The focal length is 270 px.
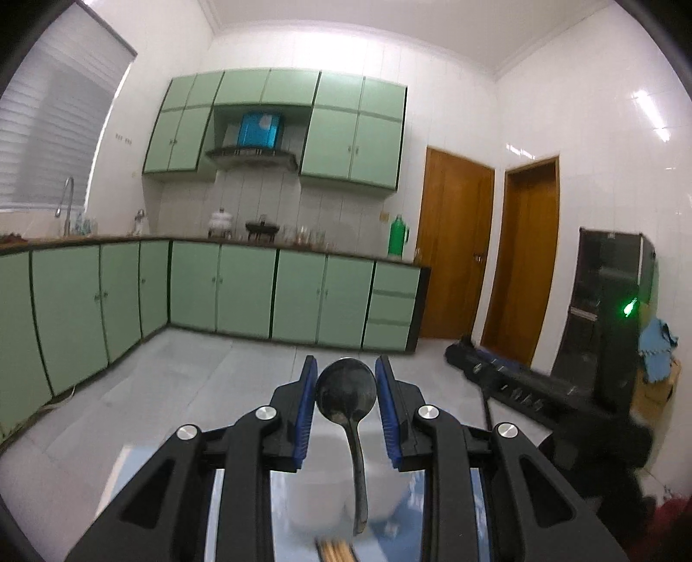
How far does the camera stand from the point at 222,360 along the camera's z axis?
161.2 cm

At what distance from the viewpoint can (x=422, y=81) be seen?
2189 millimetres

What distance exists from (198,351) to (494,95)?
4.215 m

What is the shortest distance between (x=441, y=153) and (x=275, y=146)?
1685 mm

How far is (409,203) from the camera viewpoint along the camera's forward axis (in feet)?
8.121

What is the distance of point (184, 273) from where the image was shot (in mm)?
1866

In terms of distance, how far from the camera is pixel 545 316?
1.779 metres

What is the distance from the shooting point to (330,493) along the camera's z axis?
213 millimetres

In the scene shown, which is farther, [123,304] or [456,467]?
[123,304]

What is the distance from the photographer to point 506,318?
2524 millimetres

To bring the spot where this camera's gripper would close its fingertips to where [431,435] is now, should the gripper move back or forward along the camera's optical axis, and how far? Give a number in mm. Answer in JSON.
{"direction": "back", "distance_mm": 54}

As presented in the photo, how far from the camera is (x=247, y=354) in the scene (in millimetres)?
1793

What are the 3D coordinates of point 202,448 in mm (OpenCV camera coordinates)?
(-48, 51, 67)

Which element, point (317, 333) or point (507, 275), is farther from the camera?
point (507, 275)

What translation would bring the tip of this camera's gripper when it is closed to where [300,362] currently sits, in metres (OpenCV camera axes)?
(-0.318, 0.452, 1.681)

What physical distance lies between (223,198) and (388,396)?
267.5 cm

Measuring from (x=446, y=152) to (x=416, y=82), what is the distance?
0.926 metres

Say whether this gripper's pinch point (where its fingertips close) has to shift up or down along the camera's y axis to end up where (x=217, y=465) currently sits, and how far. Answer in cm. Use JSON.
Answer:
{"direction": "down", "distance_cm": 2.3}

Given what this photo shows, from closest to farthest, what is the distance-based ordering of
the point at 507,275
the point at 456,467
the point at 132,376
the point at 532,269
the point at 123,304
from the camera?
the point at 456,467 < the point at 132,376 < the point at 123,304 < the point at 532,269 < the point at 507,275

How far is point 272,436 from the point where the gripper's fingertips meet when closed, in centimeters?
5.9

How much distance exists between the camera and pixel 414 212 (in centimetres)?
249.7

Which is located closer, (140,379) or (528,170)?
(140,379)

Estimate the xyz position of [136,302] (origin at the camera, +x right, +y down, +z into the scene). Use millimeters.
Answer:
(-1431, 64, 1400)

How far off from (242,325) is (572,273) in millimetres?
2669

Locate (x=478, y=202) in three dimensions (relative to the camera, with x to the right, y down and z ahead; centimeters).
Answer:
(145.6, -100.2, 253.8)

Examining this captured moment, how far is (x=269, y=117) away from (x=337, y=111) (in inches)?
24.53

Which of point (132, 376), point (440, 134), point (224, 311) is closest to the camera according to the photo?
point (132, 376)
